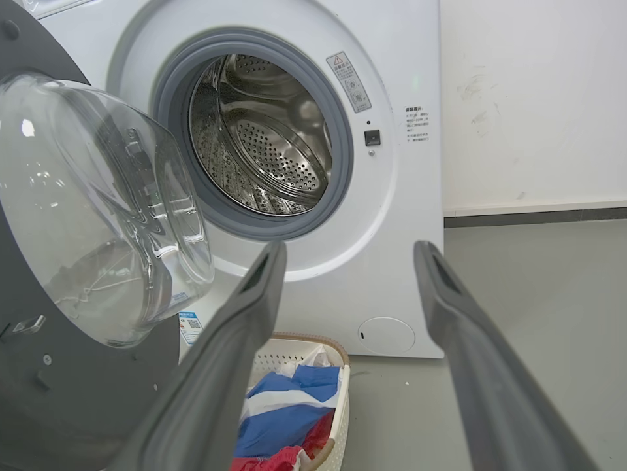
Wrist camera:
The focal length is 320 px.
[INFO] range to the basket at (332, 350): 58.0 cm.
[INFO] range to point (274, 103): 86.7 cm.
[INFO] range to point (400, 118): 42.6 cm.
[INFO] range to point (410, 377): 65.4 cm.
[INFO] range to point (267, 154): 93.3 cm.
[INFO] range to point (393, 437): 55.9 cm.
